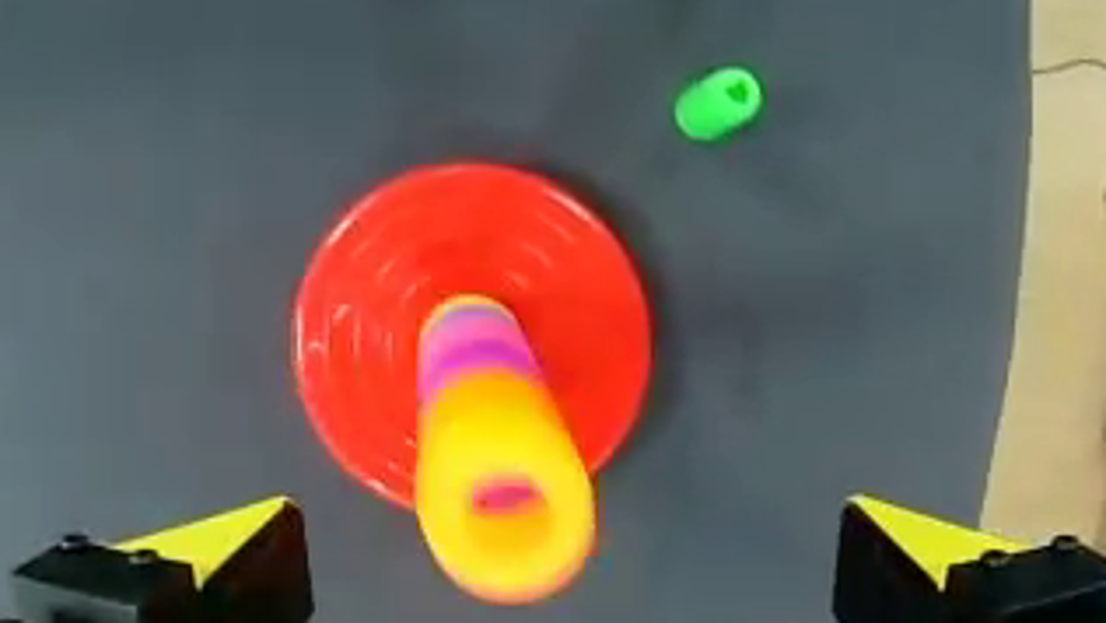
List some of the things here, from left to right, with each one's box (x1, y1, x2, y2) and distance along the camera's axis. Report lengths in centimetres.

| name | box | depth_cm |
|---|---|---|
| red plate | [290, 164, 651, 508] | 33.0 |
| green cylinder | [672, 66, 763, 144] | 33.2 |

